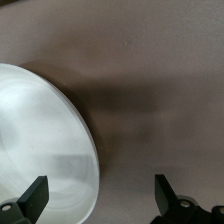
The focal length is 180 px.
The fingertips would draw level with the plate seen at [23, 140] after a forward move of 6 centimeters.
To be in line with the plate seen at [23, 140], the fingertips should slide 10 centimeters left.
